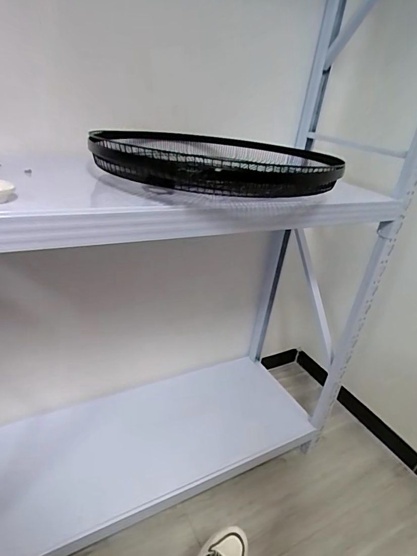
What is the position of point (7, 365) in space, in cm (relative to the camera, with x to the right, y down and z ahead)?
(-56.9, 24.6, 101.2)

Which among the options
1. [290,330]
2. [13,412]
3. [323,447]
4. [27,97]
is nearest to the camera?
[27,97]

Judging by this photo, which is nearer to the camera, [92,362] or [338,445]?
[92,362]

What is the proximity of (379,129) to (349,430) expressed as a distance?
107.2cm

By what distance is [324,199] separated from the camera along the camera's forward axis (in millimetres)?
732

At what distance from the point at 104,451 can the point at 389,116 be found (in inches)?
52.43

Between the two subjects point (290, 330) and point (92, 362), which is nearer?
point (92, 362)

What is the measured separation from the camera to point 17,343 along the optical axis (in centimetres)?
100.7

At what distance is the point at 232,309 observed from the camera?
1401 mm

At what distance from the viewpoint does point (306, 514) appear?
107.4 cm

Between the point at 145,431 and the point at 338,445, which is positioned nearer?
the point at 145,431

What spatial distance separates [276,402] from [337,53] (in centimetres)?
111.5

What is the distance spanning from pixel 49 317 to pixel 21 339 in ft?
0.322

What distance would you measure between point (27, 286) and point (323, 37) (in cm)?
110.9

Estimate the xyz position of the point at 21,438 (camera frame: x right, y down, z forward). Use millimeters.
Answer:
(-545, 470, 1046)

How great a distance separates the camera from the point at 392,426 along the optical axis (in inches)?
50.72

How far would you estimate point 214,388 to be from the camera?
3.981 ft

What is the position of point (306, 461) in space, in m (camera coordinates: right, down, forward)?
(0.335, 0.629, 1.226)

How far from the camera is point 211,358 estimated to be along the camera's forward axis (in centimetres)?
142.2

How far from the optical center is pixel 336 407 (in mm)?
1427

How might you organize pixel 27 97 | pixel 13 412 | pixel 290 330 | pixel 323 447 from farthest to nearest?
pixel 290 330
pixel 323 447
pixel 13 412
pixel 27 97

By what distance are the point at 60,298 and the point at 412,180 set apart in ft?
3.132

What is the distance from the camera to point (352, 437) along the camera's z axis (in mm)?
1340
